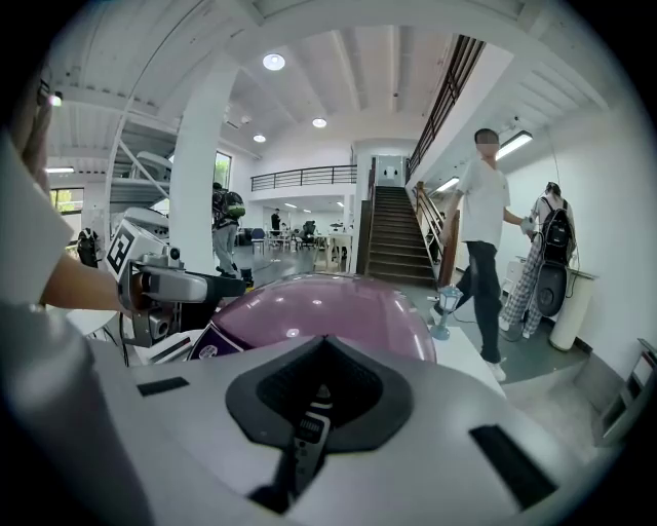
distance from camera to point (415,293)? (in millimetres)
2057 millimetres

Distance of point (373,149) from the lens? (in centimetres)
594.2 centimetres

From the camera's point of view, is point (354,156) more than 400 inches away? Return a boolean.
false

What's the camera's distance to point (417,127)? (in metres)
4.681 metres

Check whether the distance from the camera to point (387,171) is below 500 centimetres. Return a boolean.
false

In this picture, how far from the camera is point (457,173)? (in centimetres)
290.8 centimetres

